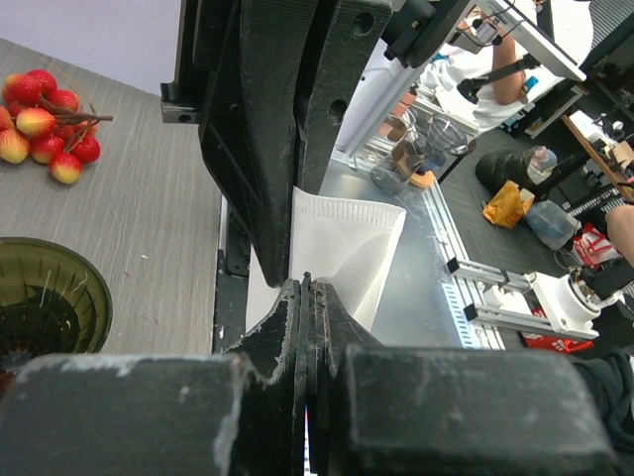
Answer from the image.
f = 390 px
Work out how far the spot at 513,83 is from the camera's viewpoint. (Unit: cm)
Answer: Looks like 132.5 cm.
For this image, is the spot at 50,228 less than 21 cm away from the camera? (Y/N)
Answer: N
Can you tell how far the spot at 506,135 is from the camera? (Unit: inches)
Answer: It's 173.3 in away.
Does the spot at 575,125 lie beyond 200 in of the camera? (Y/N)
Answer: N
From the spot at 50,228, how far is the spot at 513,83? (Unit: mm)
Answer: Looks like 1417 mm.
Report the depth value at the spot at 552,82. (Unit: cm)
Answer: I'd estimate 129.3 cm.
